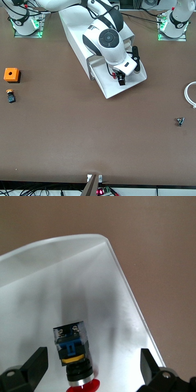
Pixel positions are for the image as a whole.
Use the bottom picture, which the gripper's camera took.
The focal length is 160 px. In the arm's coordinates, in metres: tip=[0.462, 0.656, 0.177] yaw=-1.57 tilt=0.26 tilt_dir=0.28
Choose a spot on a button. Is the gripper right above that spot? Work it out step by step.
Button: at (74, 357)
Spot straight below the gripper: (99, 345)
Offset right in the image ≈ -0.023 m
Offset up in the image ≈ -0.006 m
Image right, in the arm's axes = (cos(yaw), sin(yaw)) = (cos(-1.57), sin(-1.57)) = (0.001, -1.000)
Image up, in the arm's axes = (-sin(yaw), cos(yaw)) = (1.000, 0.001)
Move = offset right * image right + offset up * image up = -0.023 * (0.001, -1.000) + (-0.006) * (1.000, 0.001) = (-0.006, 0.023) m
Target = tip + move = (0.462, 0.656) + (-0.006, 0.023) = (0.456, 0.679) m
Length of the move = sqrt((-0.006)^2 + 0.023^2) = 0.024 m
Lined up (within 0.02 m)? 0.024 >= 0.02, so no
